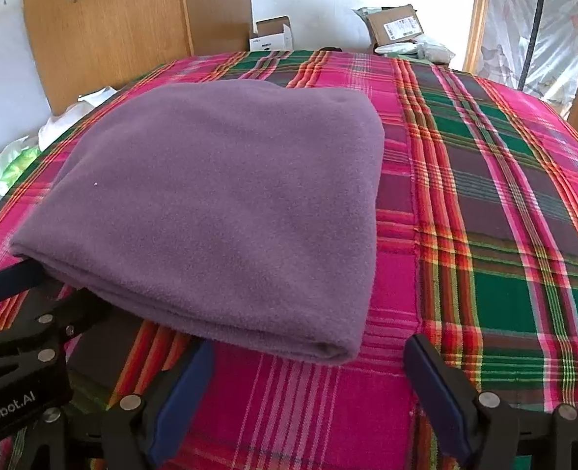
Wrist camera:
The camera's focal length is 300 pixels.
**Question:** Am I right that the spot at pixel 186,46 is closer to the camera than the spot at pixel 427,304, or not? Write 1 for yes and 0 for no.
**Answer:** 0

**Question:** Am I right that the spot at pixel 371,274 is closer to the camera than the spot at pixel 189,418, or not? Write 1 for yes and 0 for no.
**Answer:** 0

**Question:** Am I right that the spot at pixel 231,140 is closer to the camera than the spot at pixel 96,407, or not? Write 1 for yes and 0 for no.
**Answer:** 0

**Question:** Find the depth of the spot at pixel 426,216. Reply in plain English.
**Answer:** Somewhere near 16.8 cm.

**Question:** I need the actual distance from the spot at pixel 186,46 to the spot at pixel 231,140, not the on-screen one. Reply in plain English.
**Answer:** It comes to 83.3 cm.

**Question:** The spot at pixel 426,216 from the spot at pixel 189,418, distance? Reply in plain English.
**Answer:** 16.0 cm

